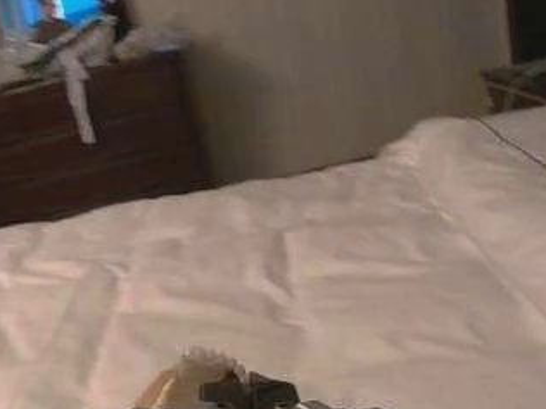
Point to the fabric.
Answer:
(192, 375)

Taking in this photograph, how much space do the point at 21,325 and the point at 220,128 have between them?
2601mm

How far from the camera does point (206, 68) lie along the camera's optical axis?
11.452ft

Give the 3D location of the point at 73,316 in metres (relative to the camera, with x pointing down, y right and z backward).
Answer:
(0.181, -0.322, -1.057)

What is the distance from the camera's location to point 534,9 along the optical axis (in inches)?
131.08

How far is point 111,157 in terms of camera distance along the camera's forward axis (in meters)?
3.048

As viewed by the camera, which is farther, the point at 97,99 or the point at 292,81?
the point at 292,81

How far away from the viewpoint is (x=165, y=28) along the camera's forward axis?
9.850 feet

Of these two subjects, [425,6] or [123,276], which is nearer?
[123,276]

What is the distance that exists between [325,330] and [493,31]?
3.079 meters

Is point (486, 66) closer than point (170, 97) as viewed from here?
No

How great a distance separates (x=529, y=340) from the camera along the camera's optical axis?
29.19 inches

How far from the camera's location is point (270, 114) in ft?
11.779

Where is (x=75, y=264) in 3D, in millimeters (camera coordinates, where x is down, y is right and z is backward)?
(119, -390, -1296)

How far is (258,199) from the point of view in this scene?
1508mm

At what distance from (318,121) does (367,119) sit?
25.5 centimetres

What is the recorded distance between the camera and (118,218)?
5.026 feet

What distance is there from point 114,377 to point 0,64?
2.548m
